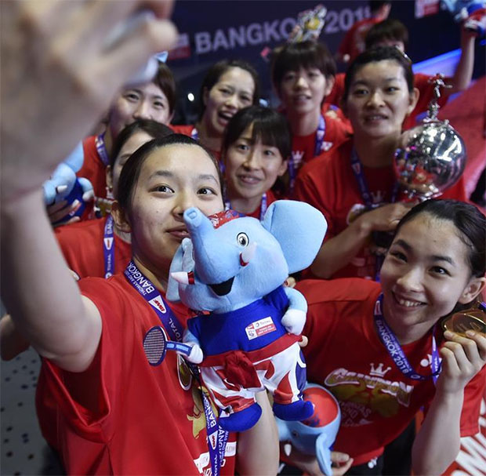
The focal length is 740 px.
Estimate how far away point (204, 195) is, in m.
1.47
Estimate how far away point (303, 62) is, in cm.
263.9
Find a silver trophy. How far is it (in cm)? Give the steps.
Pixel: (430, 153)
Endpoints: (421, 198), (443, 76)
Apparent span = √((443 - 421)² + (198 - 76)²) = 124 px
Physical span ≈ 32.6 cm
Depth = focal length × physical span / apparent span = 740 × 32.6 / 124 = 194.5 cm
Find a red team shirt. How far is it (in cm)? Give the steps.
Pixel: (369, 369)
Endpoints: (300, 281), (462, 435)
Apparent span = √((462 - 300)² + (435 - 281)²) = 224 px
Physical span ≈ 55.5 cm
Depth = focal length × physical span / apparent span = 740 × 55.5 / 224 = 183.3 cm
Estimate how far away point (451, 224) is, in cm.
169.1
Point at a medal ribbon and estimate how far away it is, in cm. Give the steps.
Pixel: (368, 198)
Endpoints: (353, 148), (378, 280)
Apparent span = √((378 - 353)² + (280 - 148)²) = 134 px
Physical span ≈ 39.6 cm
Depth = focal length × physical span / apparent span = 740 × 39.6 / 134 = 218.7 cm
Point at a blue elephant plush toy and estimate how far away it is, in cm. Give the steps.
Pixel: (248, 305)
Endpoints: (246, 217), (249, 427)
Apparent span = √((249 - 246)² + (427 - 217)²) = 210 px
Physical span ≈ 37.9 cm
Depth = focal length × physical span / apparent span = 740 × 37.9 / 210 = 133.6 cm
